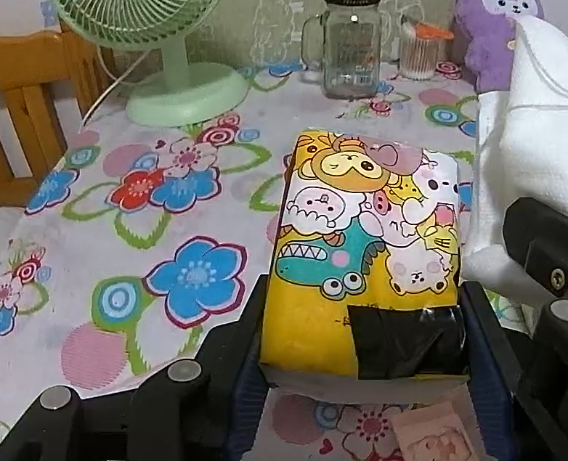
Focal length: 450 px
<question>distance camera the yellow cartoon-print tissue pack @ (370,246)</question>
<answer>4.4 inches</answer>
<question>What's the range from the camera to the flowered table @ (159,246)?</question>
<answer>15.1 inches</answer>
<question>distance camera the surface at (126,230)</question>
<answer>15.8 inches</answer>
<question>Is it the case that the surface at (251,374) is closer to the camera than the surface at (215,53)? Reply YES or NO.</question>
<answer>YES</answer>
